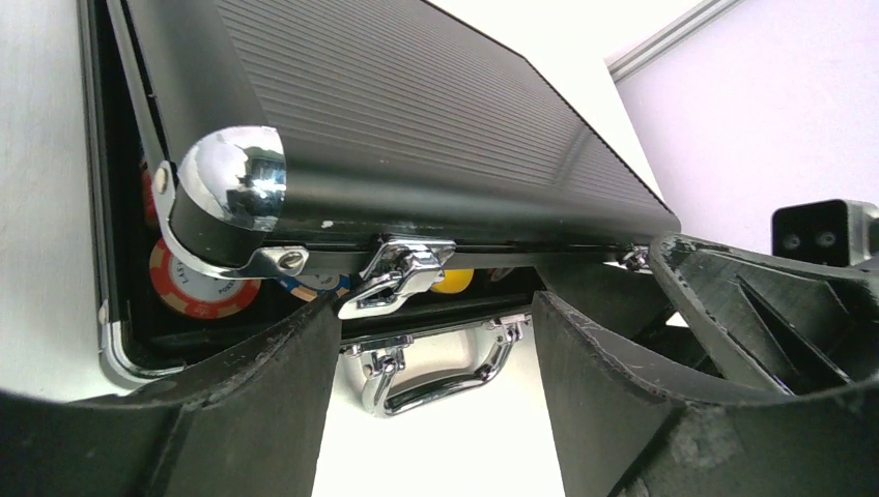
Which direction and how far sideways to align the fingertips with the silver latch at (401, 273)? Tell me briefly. 10 mm to the left, more or less.
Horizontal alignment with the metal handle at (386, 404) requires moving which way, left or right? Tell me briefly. I'd say left.
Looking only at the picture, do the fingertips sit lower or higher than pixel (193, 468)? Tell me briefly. The fingertips are higher in the picture.
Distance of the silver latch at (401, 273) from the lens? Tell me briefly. Approximately 128 mm.
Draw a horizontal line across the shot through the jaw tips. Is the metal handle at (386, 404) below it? Yes.
